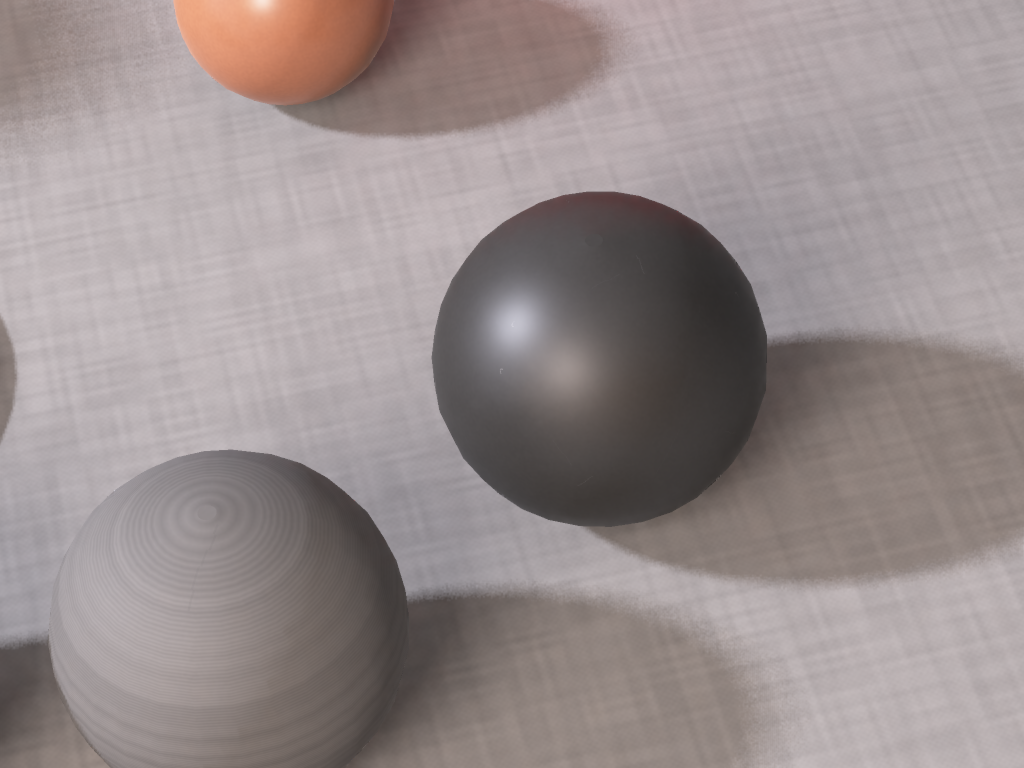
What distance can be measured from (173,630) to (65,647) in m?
0.022

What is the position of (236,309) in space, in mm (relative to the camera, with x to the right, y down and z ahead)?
(-51, -14, 580)

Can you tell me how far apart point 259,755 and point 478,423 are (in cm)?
7.2

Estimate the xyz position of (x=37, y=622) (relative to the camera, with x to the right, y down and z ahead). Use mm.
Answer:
(-81, 41, 532)

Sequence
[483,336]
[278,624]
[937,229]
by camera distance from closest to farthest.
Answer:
1. [278,624]
2. [483,336]
3. [937,229]

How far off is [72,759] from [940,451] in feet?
0.523

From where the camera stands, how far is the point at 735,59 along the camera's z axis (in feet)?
2.032

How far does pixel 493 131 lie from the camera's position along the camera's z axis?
23.98 inches

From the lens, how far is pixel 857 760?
0.503 meters

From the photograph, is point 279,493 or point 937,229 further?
point 937,229

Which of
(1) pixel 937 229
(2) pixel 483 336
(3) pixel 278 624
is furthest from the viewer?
(1) pixel 937 229

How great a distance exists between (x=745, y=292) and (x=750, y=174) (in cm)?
8.4

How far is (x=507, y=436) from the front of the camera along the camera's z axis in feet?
1.665

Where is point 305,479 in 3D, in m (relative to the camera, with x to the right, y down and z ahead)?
(-0.032, 0.015, 0.484)

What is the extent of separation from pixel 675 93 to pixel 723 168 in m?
0.023

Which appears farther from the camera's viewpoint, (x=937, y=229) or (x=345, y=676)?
(x=937, y=229)

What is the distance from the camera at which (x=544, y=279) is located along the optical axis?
1.653 feet

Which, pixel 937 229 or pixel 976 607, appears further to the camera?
pixel 937 229

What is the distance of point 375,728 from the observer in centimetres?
48.7

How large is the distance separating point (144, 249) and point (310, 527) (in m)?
0.133

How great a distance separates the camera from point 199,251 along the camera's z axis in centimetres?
59.1

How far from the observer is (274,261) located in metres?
0.588

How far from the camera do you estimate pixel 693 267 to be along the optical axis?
50.8 centimetres
